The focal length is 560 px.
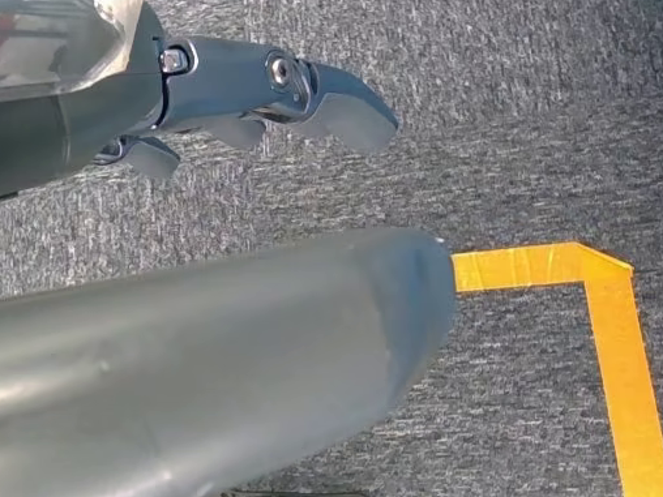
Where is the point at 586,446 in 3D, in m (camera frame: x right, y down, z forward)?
(0.155, 0.123, 0.364)

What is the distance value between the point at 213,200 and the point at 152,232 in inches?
2.09

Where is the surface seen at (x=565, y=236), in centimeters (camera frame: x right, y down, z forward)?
(15.1, -0.7, 39.3)

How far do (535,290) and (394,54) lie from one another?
0.20 meters

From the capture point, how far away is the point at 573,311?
0.38 m

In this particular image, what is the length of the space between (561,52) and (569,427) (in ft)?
0.83

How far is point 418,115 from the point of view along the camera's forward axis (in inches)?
16.44

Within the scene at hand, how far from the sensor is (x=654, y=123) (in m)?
0.41

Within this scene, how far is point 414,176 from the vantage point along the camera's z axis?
40.8 cm

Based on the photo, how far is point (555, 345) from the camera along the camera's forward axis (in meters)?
0.38

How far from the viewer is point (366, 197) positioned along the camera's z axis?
40.7 centimetres

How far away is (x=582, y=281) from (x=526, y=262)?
1.40 inches

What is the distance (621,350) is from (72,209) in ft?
1.31

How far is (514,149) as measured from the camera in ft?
1.34

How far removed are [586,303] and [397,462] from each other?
0.520 ft

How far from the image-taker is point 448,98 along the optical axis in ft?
1.37

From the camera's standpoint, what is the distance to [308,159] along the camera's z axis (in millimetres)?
416

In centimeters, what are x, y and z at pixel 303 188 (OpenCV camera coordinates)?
(-2.2, -4.3, 41.2)
